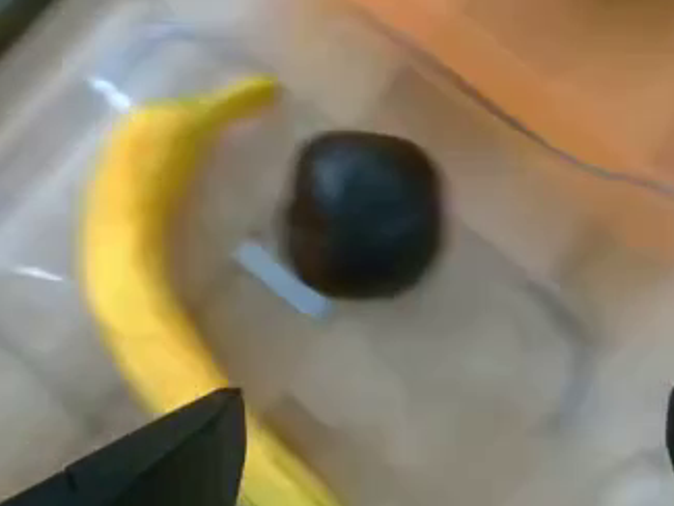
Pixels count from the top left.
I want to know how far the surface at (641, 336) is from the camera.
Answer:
23.0 centimetres.
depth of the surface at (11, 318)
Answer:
26.9 centimetres.
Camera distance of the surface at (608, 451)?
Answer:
22.3 centimetres.
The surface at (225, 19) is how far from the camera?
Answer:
28.4 centimetres.
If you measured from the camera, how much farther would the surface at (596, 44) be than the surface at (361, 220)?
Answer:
5.4 centimetres.
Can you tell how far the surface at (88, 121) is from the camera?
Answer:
28.3 centimetres.
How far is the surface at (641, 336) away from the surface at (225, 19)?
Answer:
20.5 centimetres.
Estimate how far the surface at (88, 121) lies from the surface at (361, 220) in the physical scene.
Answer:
14.0 centimetres.
